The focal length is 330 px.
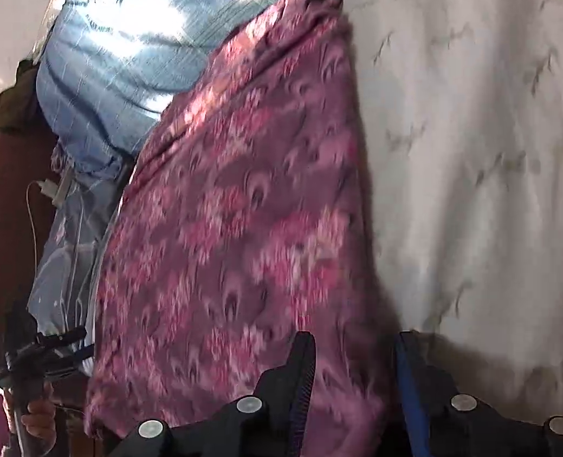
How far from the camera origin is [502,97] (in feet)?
0.379

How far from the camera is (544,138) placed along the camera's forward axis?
9.9 centimetres

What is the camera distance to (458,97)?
0.130 m

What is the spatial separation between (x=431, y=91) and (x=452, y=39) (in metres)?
0.037

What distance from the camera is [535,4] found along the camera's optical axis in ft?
0.349

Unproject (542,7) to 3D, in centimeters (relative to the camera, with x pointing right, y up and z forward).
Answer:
(12.4, 12.1, 10.3)

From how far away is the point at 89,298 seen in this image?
0.660 m

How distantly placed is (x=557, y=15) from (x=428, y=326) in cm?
16.8

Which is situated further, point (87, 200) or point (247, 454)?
point (87, 200)

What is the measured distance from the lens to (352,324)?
4.89 inches

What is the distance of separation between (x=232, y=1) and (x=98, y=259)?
1.882ft

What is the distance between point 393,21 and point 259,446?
0.234 m

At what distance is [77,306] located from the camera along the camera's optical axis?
65.1 cm

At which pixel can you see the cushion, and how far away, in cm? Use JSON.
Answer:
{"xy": [559, 144], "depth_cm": 9.3}

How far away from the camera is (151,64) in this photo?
57.5 centimetres

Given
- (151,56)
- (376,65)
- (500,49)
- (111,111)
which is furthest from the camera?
(111,111)

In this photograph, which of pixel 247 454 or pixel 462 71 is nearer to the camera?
pixel 247 454

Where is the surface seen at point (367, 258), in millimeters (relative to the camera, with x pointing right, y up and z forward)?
(38, -13, 145)
